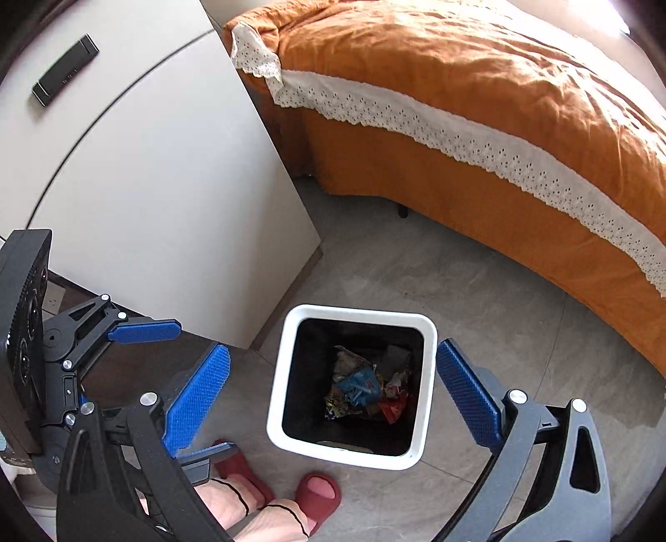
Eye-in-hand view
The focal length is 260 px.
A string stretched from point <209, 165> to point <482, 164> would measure 15.8 inches.
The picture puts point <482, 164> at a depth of 12.8 inches.
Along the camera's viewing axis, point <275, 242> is 19.5 inches out.
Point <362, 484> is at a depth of 18.1 inches.
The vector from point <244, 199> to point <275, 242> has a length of 5.3 inches.
